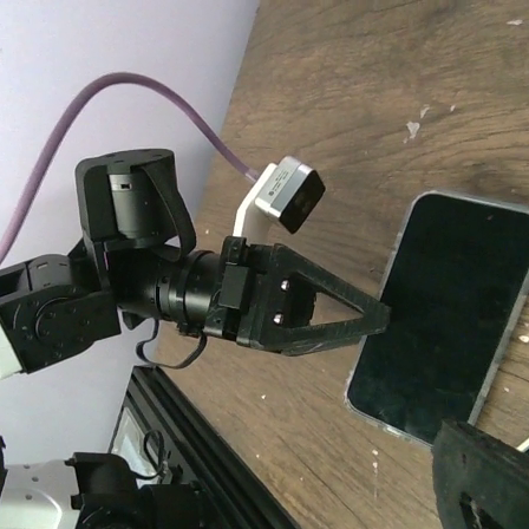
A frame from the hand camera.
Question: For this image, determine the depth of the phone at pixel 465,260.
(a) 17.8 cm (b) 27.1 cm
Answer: b

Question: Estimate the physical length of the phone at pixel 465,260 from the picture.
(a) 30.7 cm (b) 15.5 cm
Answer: b

